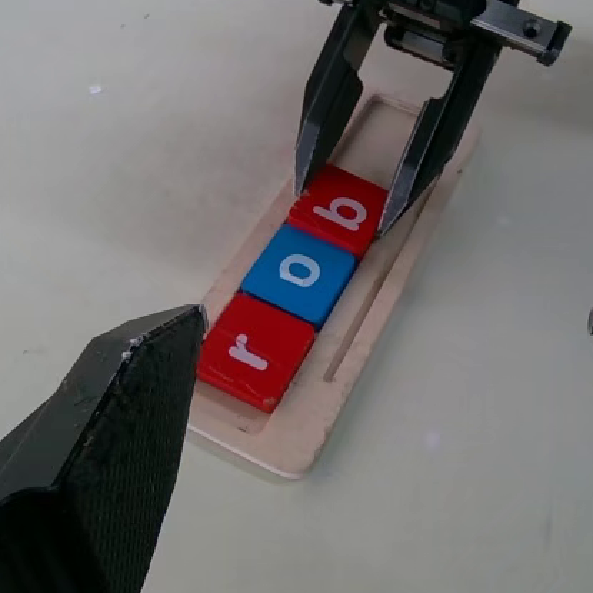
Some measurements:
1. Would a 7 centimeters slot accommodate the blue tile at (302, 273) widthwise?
Yes.
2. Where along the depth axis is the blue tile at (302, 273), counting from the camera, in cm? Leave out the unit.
19.9
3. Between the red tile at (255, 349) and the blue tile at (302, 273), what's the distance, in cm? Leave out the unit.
3.2
